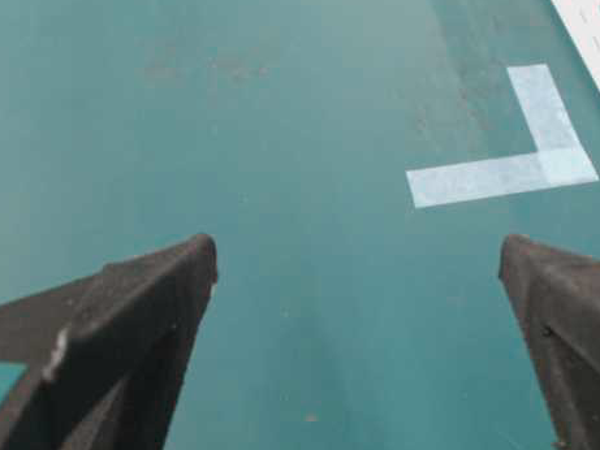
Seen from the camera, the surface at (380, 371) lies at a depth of 27.1 cm.
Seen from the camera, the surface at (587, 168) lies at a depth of 32.3 cm.
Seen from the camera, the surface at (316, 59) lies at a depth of 35.9 cm.
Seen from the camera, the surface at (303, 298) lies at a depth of 28.7 cm.
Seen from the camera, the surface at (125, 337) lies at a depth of 11.0 cm.
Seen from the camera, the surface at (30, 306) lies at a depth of 10.9 cm.
